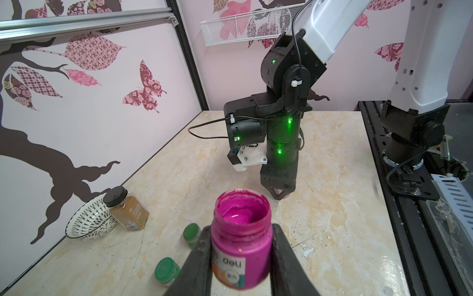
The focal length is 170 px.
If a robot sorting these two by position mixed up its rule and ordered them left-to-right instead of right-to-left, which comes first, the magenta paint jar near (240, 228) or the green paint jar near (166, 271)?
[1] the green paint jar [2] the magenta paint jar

[1] the green paint jar

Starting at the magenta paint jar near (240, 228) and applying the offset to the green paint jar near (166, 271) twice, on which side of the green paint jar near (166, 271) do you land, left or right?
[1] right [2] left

[2] left

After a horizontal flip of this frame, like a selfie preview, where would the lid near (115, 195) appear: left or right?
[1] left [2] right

[2] right

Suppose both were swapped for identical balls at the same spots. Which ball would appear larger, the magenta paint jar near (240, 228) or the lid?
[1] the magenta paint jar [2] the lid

[1] the magenta paint jar

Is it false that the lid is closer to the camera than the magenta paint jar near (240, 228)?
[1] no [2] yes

[2] yes

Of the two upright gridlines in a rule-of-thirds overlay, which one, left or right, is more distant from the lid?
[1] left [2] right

[2] right

